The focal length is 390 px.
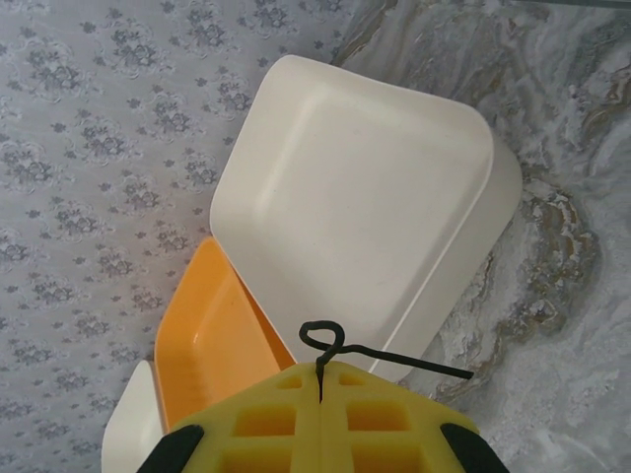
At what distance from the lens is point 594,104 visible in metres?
0.28

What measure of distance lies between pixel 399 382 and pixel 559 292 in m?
0.16

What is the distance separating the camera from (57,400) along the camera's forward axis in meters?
0.63

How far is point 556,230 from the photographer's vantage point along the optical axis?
280 mm

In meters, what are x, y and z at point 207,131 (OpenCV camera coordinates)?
(-0.149, -0.144, 0.525)

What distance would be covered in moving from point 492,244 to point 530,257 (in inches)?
1.12

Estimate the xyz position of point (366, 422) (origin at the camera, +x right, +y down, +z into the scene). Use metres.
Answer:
(0.009, 0.035, 0.073)

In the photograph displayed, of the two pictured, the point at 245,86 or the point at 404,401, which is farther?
the point at 245,86

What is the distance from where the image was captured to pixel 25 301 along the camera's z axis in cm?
52.0

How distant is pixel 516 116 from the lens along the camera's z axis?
319mm

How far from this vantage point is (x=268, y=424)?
73mm

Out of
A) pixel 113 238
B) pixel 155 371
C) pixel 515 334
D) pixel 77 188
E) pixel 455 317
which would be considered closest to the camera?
pixel 515 334

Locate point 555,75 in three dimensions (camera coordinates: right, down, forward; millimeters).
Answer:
(189, -128, 301)

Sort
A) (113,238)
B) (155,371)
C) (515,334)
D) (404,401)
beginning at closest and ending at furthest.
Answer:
(404,401)
(515,334)
(113,238)
(155,371)

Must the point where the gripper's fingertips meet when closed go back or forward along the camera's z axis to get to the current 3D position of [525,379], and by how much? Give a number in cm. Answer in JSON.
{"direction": "forward", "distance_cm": 18.2}

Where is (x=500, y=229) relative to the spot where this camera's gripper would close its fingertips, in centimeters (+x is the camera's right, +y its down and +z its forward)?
(13.9, -4.1, 20.0)

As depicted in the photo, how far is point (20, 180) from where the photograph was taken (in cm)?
44.7

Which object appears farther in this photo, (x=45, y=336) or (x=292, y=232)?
(x=45, y=336)

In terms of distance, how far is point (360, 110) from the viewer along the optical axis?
460mm

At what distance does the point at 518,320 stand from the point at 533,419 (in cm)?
6.8

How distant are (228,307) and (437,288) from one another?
1.304 feet

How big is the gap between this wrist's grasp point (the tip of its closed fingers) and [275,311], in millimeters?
319

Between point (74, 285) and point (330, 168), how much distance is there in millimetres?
398

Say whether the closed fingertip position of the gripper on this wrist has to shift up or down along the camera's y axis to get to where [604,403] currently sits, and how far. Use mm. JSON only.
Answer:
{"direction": "down", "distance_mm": 70}

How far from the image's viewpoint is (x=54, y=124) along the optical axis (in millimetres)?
435

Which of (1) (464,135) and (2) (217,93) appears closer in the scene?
(1) (464,135)

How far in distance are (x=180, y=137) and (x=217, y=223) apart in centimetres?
12.4
